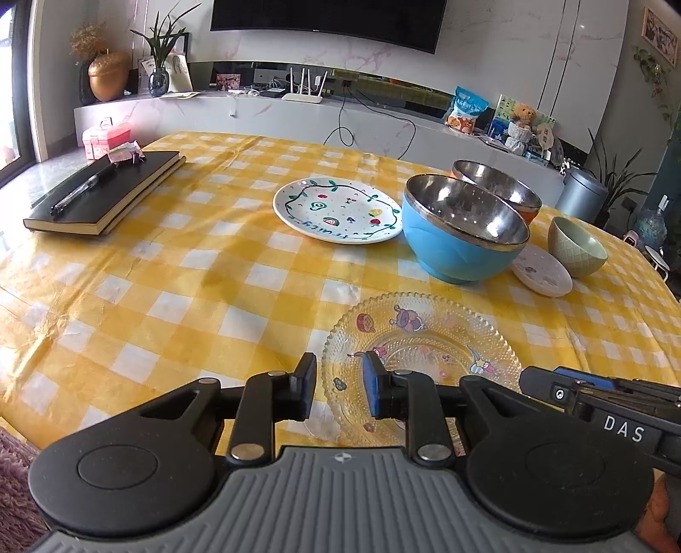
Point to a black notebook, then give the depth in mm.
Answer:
[107, 192], 276 mm

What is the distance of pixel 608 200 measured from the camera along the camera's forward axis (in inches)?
55.07

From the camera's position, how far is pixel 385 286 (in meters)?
0.267

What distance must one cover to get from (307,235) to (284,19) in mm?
1569

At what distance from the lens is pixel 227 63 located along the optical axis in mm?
1421

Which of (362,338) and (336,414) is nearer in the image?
(336,414)

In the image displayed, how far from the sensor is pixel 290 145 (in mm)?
508

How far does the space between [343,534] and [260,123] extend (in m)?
1.639

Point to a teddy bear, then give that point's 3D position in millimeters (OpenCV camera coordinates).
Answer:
(522,117), at (971, -897, 1339)

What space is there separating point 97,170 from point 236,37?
1570mm

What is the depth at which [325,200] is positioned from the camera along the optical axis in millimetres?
355

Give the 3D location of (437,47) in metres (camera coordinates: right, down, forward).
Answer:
(0.492, -1.215, 1.247)

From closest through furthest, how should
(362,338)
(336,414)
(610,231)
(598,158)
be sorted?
(336,414)
(362,338)
(598,158)
(610,231)

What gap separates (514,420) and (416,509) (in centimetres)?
3.8

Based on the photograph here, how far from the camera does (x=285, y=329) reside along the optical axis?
214mm

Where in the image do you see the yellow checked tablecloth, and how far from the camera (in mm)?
(192, 277), 235 mm

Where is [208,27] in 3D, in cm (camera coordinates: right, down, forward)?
(-74.8, -144.2, 123.1)

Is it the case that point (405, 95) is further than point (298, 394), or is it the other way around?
point (405, 95)

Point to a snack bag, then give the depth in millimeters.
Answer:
[466,111], 1412 millimeters

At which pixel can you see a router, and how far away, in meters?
(302,98), 1.362 meters

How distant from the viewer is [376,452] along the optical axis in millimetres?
60

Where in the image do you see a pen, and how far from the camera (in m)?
[81,189], 0.265 m

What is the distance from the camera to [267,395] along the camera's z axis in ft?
0.278
